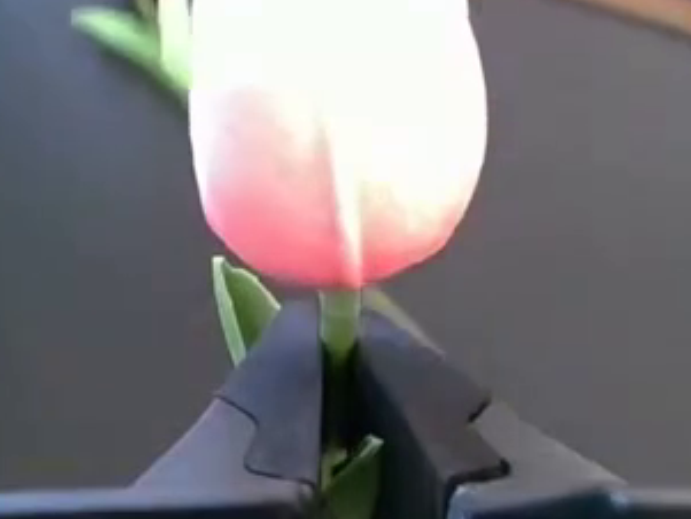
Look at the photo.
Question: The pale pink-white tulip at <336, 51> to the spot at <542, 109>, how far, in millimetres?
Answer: 313 millimetres

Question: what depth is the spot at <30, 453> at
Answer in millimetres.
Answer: 313 millimetres

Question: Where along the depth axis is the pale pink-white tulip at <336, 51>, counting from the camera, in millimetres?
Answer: 72 millimetres

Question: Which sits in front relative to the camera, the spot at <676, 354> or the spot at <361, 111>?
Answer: the spot at <361, 111>

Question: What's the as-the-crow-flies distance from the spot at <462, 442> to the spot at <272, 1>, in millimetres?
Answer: 46 millimetres

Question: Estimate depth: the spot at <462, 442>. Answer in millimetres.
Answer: 69 millimetres

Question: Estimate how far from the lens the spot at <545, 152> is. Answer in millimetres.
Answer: 357 millimetres

